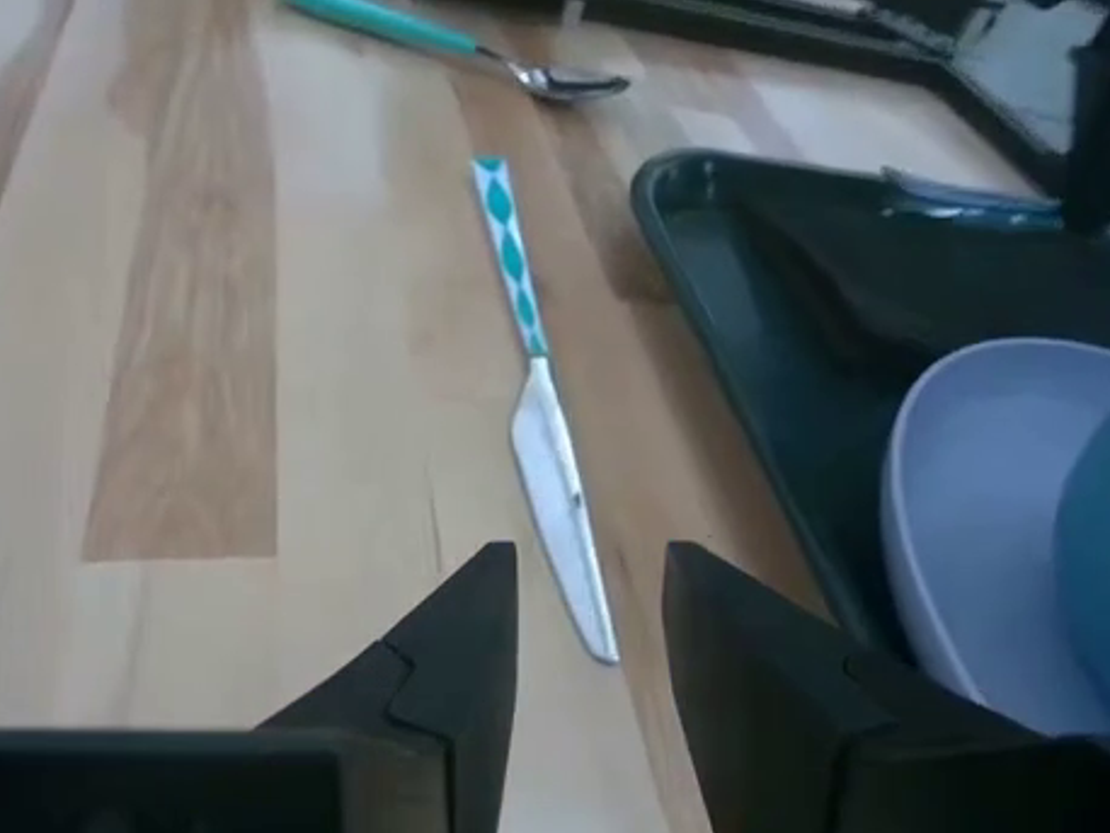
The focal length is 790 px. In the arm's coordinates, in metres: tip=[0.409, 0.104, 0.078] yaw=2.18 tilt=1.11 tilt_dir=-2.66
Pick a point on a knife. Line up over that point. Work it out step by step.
Knife: at (553, 468)
Spot straight below the gripper: (456, 787)
Gap right in the picture ≈ 0.025 m
Gap up in the picture ≈ 0.099 m
Picture right, in the arm's axes = (cos(yaw), sin(yaw)) = (cos(2.18), sin(2.18)) = (-0.572, 0.820)
Picture up, in the arm's axes = (-sin(yaw), cos(yaw)) = (-0.820, -0.572)
Move = gap right * picture right + gap up * picture up = 0.025 * (-0.572, 0.820) + 0.099 * (-0.820, -0.572) = (-0.095, -0.036) m
Target = tip + move = (0.409, 0.104) + (-0.095, -0.036) = (0.314, 0.068) m
Length of the move = sqrt((-0.095)^2 + (-0.036)^2) = 0.102 m
Lined up before the move (within 0.02 m)? 0.102 >= 0.02, so no
